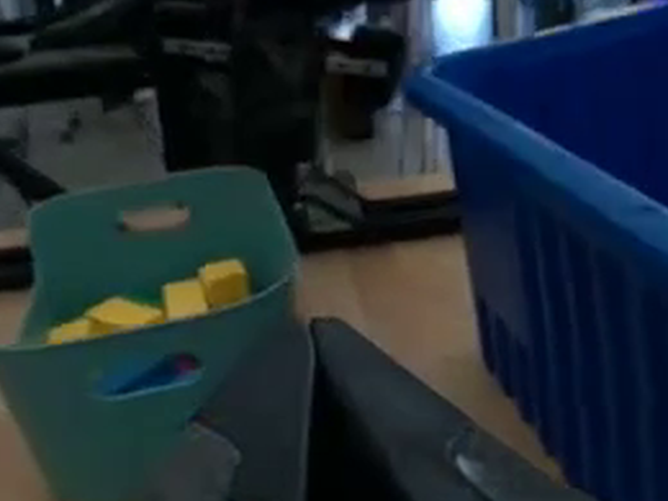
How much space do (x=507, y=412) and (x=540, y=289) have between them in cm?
14.3

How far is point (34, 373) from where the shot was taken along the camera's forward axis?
0.416 m

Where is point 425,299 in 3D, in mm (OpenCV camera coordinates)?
(70, 39, 684)

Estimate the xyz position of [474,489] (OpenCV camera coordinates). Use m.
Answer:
(0.010, 0.018, 0.066)

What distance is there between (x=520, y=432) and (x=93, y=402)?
0.242 m

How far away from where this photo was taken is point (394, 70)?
0.633m

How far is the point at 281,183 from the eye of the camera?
0.766 m

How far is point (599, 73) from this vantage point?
571 mm

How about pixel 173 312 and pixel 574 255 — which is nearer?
pixel 574 255

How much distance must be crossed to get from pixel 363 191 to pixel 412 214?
0.323 feet

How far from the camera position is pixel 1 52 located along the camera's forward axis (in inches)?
44.02

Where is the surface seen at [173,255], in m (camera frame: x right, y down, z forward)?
(-0.122, 0.004, 0.618)

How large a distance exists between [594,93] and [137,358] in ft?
1.154

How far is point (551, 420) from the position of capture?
44.6 cm

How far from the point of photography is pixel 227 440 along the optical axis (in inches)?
2.83

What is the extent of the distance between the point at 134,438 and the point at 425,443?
39.8 cm

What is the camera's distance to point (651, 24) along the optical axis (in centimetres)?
56.6

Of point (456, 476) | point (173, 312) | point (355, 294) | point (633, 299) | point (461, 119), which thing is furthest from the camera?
point (355, 294)

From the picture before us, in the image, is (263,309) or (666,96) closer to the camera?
(263,309)

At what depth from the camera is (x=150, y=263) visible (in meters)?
0.615

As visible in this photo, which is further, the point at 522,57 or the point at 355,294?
the point at 355,294

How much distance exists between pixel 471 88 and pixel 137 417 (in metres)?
0.300

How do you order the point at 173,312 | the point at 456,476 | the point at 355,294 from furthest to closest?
the point at 355,294 → the point at 173,312 → the point at 456,476
